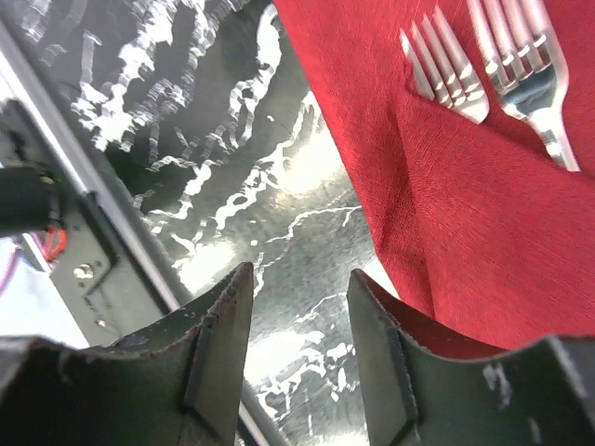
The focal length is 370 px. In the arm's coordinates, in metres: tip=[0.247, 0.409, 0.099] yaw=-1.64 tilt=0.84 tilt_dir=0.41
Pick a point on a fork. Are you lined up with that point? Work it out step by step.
Fork: at (525, 62)
Where the gripper would land if it went straight down: (359, 240)
Gap right in the image ~ 0.080 m
Gap up in the image ~ 0.091 m
Image right, in the arm's axes = (cos(yaw), sin(yaw)) = (cos(-1.64), sin(-1.64)) = (-0.069, -0.998)
Image up, in the arm's axes = (-sin(yaw), cos(yaw)) = (0.998, -0.069)
Move = gap right * image right + gap up * image up = 0.080 * (-0.069, -0.998) + 0.091 * (0.998, -0.069) = (0.085, -0.086) m
New position = tip + move = (0.247, 0.409) + (0.085, -0.086) = (0.332, 0.323) m
Length of the move = sqrt(0.085**2 + (-0.086)**2) = 0.121 m
Lined up (within 0.02 m)? 0.121 >= 0.02, so no
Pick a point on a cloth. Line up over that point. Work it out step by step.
Cloth: at (482, 227)
Where the gripper would land if it went straight down: (359, 240)
Gap right in the image ~ 0.066 m
Gap up in the image ~ 0.016 m
Image right, in the arm's axes = (cos(yaw), sin(yaw)) = (cos(-1.64), sin(-1.64)) = (-0.069, -0.998)
Image up, in the arm's axes = (-sin(yaw), cos(yaw)) = (0.998, -0.069)
Move = gap right * image right + gap up * image up = 0.066 * (-0.069, -0.998) + 0.016 * (0.998, -0.069) = (0.011, -0.067) m
New position = tip + move = (0.247, 0.409) + (0.011, -0.067) = (0.258, 0.342) m
Length of the move = sqrt(0.011**2 + (-0.067)**2) = 0.068 m
Already lined up (within 0.02 m)? 0.068 >= 0.02, so no
